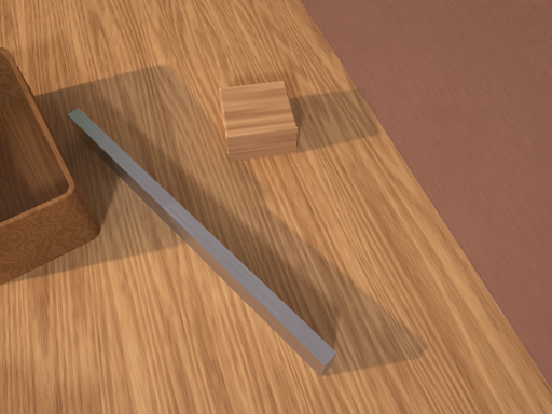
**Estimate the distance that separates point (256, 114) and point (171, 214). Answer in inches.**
3.7

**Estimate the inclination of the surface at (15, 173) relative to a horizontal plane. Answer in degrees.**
0

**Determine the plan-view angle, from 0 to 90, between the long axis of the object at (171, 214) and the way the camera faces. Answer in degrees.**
45

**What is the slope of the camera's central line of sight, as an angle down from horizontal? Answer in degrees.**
56

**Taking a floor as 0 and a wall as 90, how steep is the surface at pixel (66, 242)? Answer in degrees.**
90

